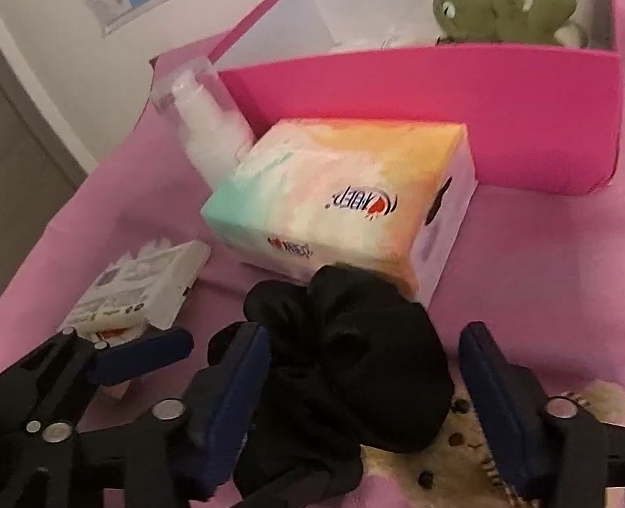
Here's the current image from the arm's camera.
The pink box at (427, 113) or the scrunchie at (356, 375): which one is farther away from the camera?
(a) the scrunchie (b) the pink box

b

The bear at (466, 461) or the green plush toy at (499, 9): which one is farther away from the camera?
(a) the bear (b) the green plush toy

b

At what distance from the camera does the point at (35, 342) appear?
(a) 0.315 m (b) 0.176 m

a

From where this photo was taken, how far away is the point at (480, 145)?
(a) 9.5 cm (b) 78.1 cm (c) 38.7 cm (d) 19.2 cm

d

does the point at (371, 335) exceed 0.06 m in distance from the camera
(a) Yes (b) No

a

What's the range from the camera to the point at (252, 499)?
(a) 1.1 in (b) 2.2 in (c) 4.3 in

c

